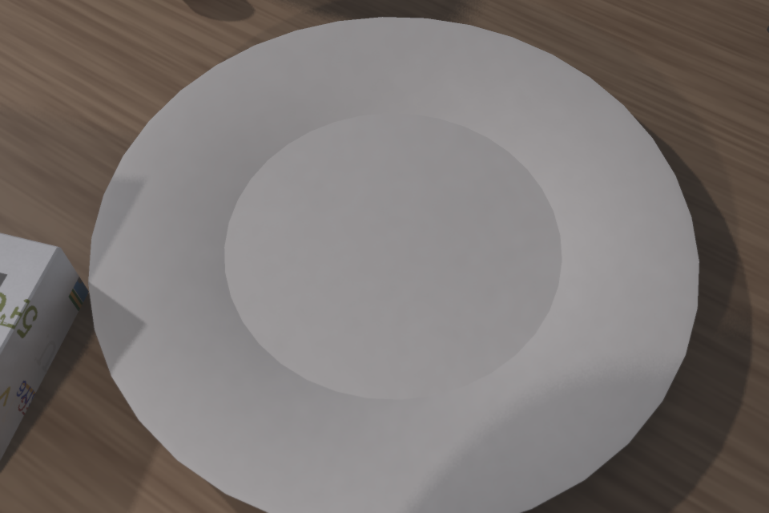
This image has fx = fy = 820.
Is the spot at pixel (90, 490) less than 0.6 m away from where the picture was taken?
Yes.
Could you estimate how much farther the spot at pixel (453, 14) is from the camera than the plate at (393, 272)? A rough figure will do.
About 0.08 m.
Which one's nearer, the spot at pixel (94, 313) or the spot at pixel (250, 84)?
The spot at pixel (94, 313).
